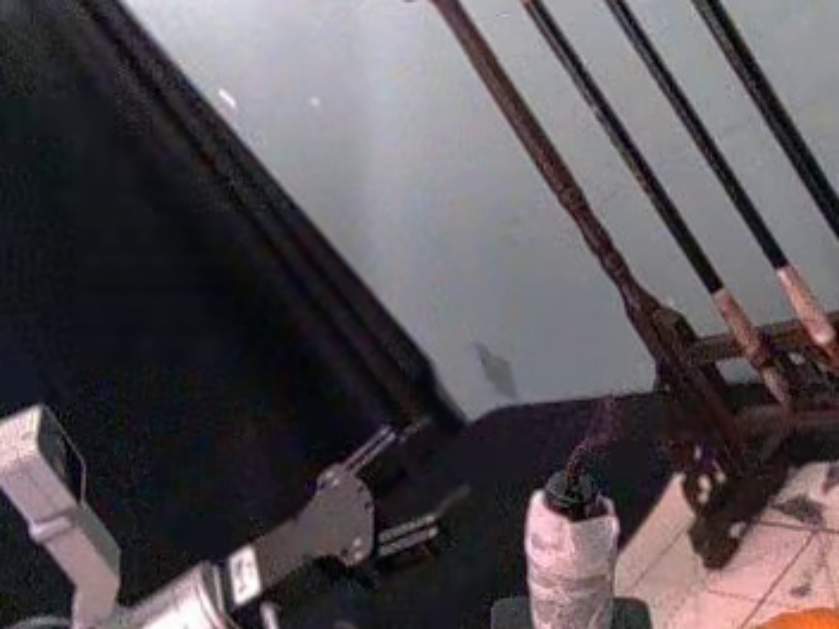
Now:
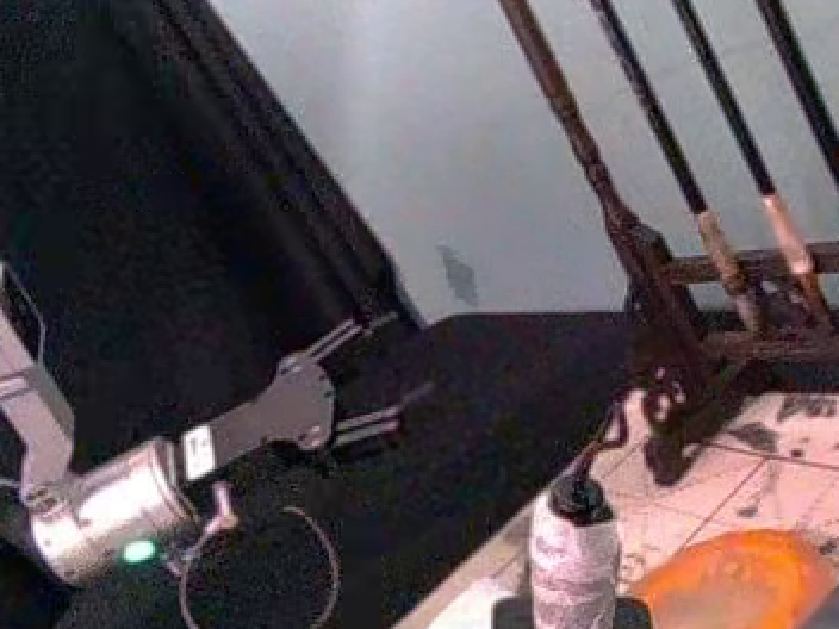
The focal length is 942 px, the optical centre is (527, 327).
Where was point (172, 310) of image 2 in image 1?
[214, 433]
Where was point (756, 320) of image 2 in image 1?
[787, 392]
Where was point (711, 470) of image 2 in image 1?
[760, 549]
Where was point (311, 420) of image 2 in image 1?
[352, 533]
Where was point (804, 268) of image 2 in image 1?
[826, 336]
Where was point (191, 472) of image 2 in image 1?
[238, 596]
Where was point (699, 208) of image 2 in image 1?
[715, 286]
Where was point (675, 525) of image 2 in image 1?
[728, 610]
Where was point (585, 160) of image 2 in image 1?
[599, 250]
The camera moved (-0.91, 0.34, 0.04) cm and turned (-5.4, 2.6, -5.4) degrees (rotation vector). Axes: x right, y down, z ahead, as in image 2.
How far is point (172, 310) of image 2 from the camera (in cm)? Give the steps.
Match in image 1: (214, 433)
Lens distortion: small
Without the rotation = (214, 433) rotated by (5.4, -2.6, 5.4) degrees = (163, 313)
Parallax in x = 163 - 172 = -9 px, too small to triangulate
Estimated depth ≈ 101.2 cm
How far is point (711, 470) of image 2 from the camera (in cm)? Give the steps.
Match in image 1: (760, 549)
Lens distortion: small
Without the rotation = (760, 549) rotated by (5.4, -2.6, 5.4) degrees = (694, 474)
Parallax in x = 694 - 711 = -17 px
Pixels from centre = 694 - 527 = 167 px
Depth = (focal length * move right - pixels from centre * move ahead) / parallax = (942 * (-0.91) - 167 * 0.04) / (-17) = (-857.22 - 6.68) / (-17) = -863.9 / (-17) = 50.8 cm
